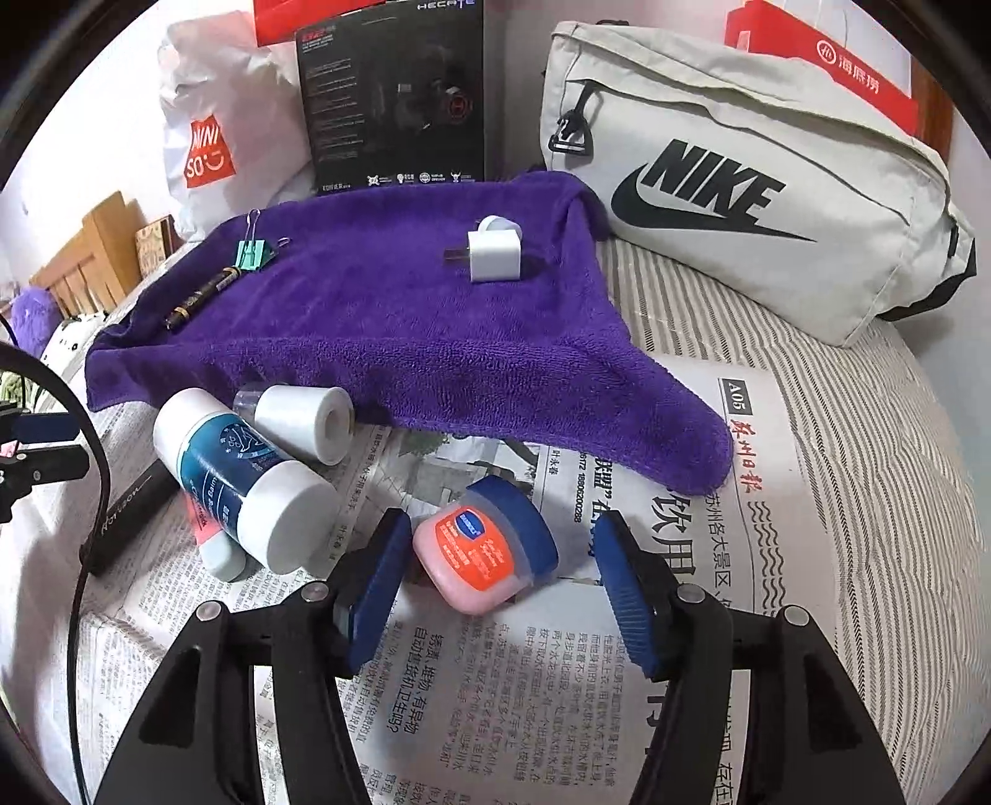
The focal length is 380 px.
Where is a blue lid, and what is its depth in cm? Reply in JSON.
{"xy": [526, 522], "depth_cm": 10.2}
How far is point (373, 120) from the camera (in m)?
0.289
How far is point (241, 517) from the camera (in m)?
0.089
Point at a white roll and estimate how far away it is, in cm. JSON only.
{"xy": [307, 422], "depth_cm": 11.9}
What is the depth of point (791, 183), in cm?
15.1
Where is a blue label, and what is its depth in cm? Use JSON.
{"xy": [242, 470], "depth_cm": 9.4}
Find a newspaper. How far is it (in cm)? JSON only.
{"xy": [495, 693], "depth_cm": 8.8}
